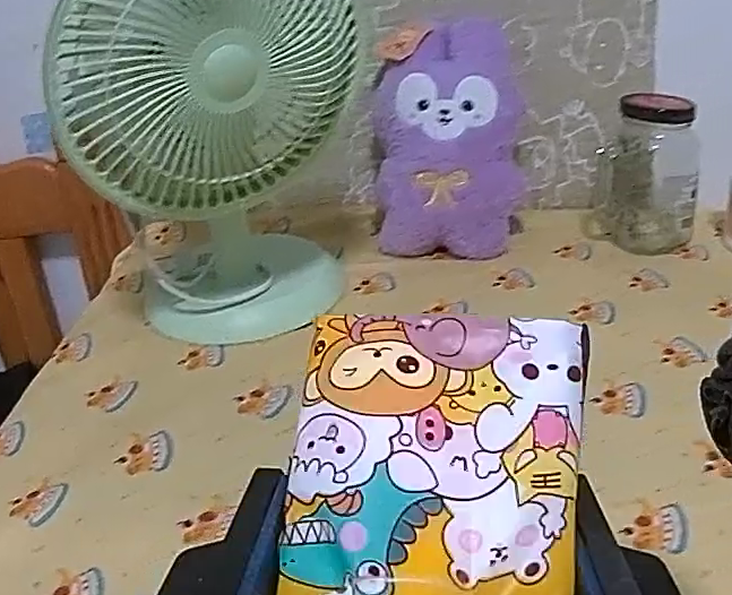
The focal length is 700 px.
Question: Which is nearer to us in this shot, point <375, 428> or point <166, 367>?
Answer: point <375, 428>

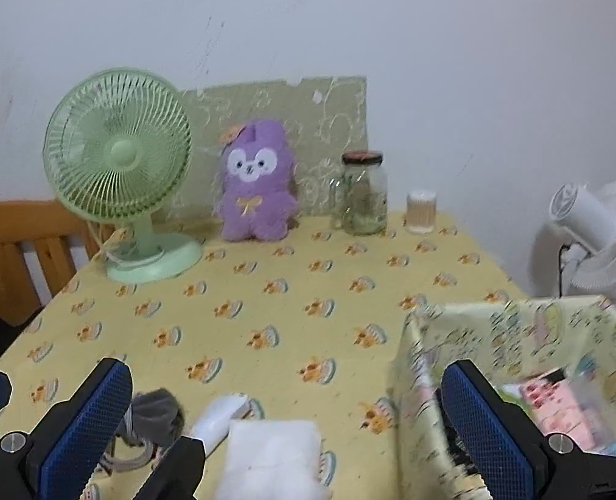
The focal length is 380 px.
Question: Which is nearer to us in this shot, point <521, 427> or point <584, 116>?
Answer: point <521, 427>

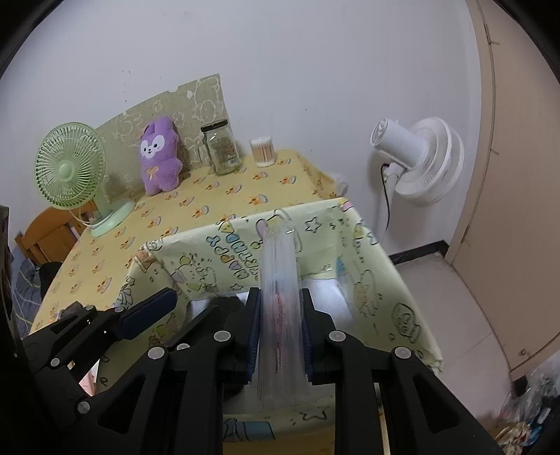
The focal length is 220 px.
Question: Which is nearer to us in this shot, point <407, 183> or point <113, 279>?
Answer: point <113, 279>

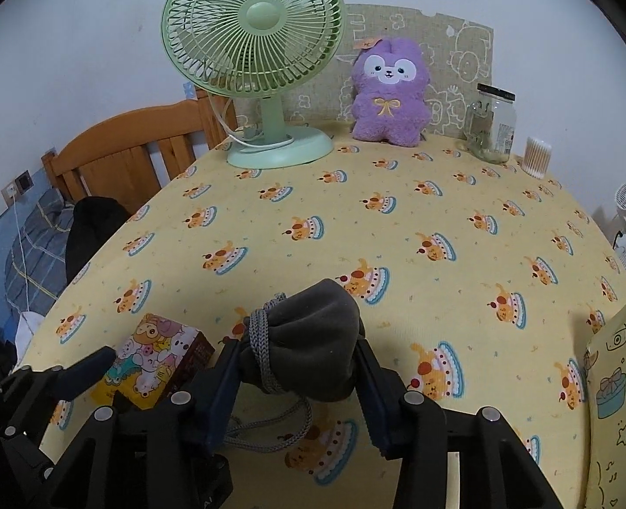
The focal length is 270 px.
Question: Which is nearer to us in this shot, point <351, 120> or point <125, 369>?
Answer: point <125, 369>

